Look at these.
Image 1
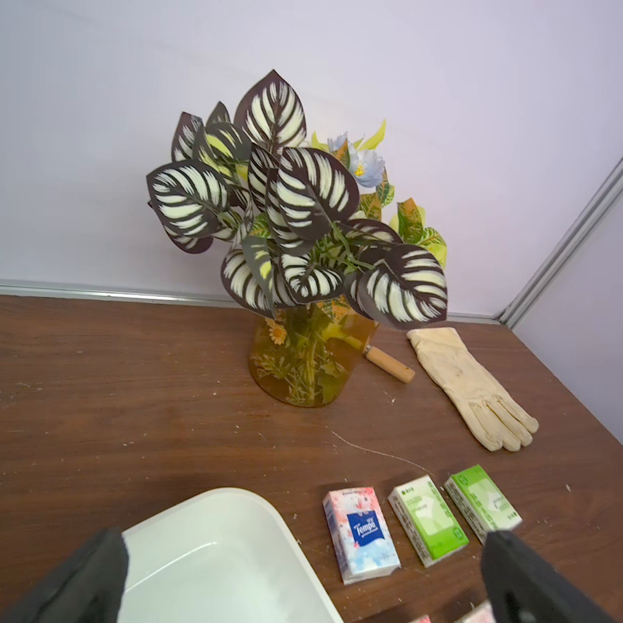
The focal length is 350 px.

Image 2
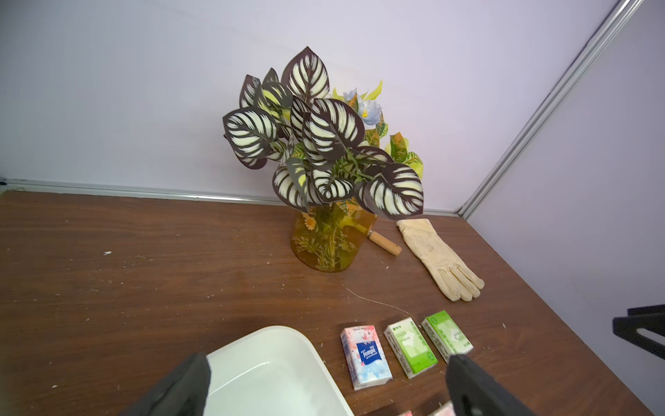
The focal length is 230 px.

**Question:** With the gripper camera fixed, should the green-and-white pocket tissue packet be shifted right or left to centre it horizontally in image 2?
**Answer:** left

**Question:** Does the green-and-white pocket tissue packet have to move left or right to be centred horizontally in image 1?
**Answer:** left

